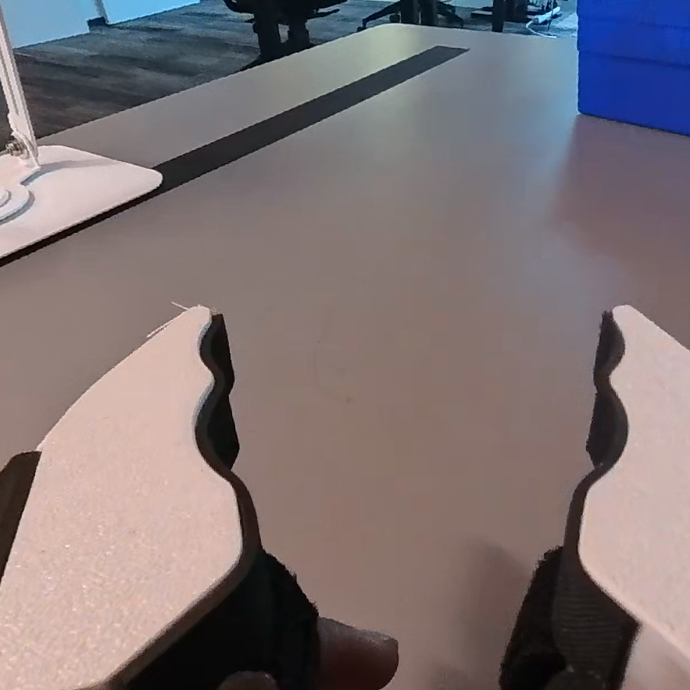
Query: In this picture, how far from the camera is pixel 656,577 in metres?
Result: 0.066
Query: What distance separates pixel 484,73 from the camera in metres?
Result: 0.651
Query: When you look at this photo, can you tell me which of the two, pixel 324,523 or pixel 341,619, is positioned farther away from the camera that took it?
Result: pixel 324,523
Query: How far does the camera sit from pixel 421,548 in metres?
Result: 0.204
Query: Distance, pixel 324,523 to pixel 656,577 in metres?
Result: 0.161
